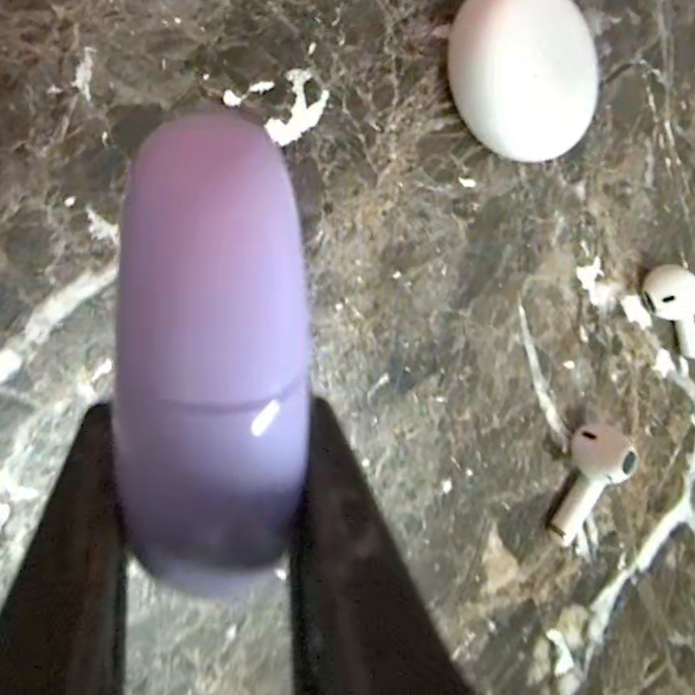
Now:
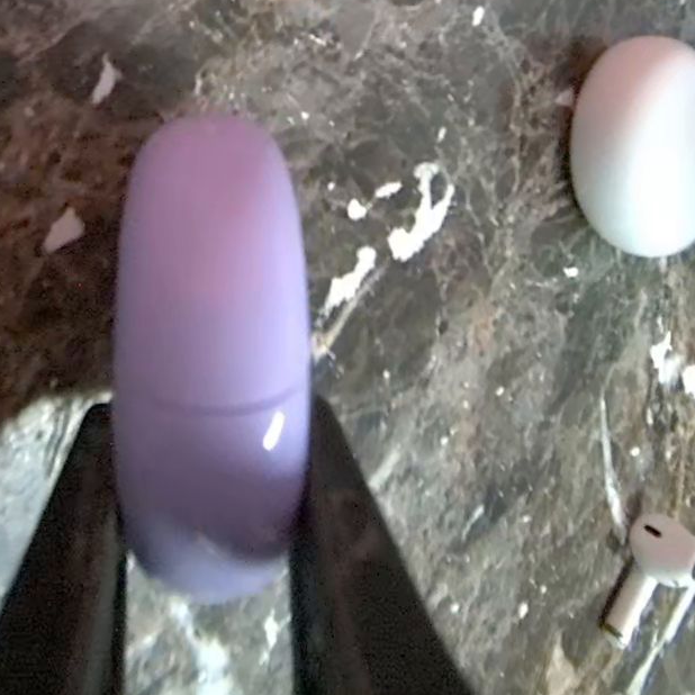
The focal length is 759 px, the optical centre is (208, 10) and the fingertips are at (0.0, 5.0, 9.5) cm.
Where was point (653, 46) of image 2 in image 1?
out of view
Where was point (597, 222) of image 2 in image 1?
[477, 132]
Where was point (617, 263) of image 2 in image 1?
[523, 183]
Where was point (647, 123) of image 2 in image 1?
[502, 39]
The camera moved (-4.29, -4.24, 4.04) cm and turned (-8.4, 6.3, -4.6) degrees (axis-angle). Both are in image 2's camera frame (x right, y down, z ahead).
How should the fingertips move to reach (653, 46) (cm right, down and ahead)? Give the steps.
Match in image 1: out of view, so can't triangulate
Estimated depth ≈ 18.1 cm
Right of the camera = (x − centre x) × depth / focal length = (653 − 208) × 18.1 / 759 = 10.6 cm
Down from the camera = (y − centre y) × depth / focal length = (46 − 10) × 18.1 / 759 = 0.9 cm
From the fingertips = (right, down, depth) − fingertips = (10.6, 0.9, 18.1) − (0.0, 5.0, 9.5) = (10.6, -4.1, 8.6) cm
Would the fingertips close on that exact spot? no
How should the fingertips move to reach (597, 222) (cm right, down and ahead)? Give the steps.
Match in image 1: (477, 132)
Lens distortion: small
Without the rotation = (477, 132) rotated by (8.4, -6.3, 4.6) degrees = (377, 35)
Disparity in x = 377 − 597 = -220 px
Pixels from centre = 377 − 208 = 169 px
Depth = (focal length × move right − pixels from centre × move ahead) / disparity = (759 × (-4.29) − 169 × 4.04) / (-220) = (-3256.11 − 682.76) / (-220) = -3938.87 / (-220) = 17.9 cm
Right of the camera ≈ 9.2 cm
Down from the camera ≈ 4.7 cm
From the fingertips = (right, down, depth) − fingertips = (9.2, 4.7, 17.9) − (0.0, 5.0, 9.5) = (9.2, -0.3, 8.4) cm
Would the fingertips close on that exact spot? no
